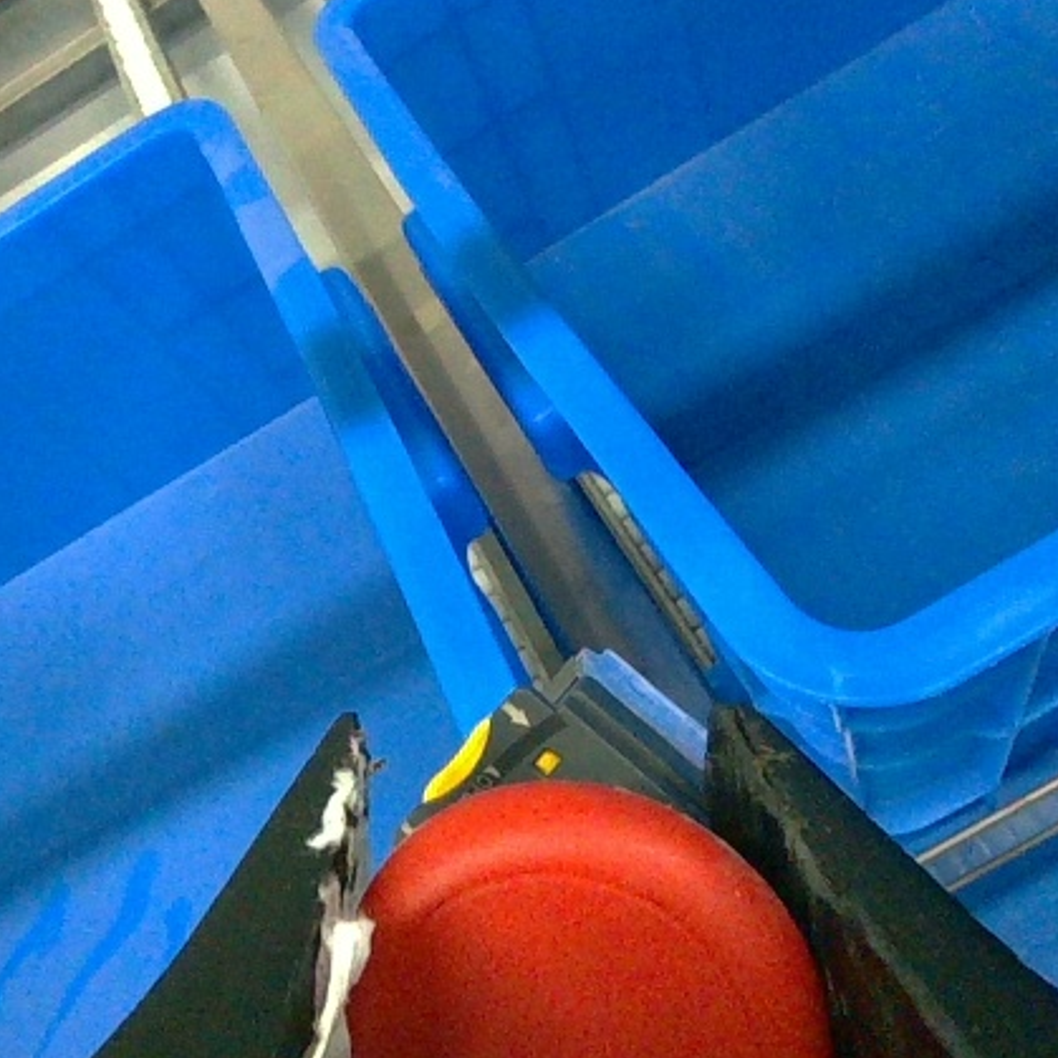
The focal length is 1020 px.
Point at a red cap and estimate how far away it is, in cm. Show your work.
Position in the image: (579, 948)
Opposite edges: (374, 941), (801, 941)
Size in pixels = 801 - 374 = 427 px
Real size ~ 3.2 cm
Distance = focal length * real size / size in pixels = 1020 * 3.2 / 427 = 7.6 cm
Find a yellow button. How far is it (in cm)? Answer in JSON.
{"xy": [468, 758], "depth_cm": 10.5}
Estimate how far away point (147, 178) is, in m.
0.384
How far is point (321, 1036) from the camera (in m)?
0.071
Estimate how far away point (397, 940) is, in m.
0.076
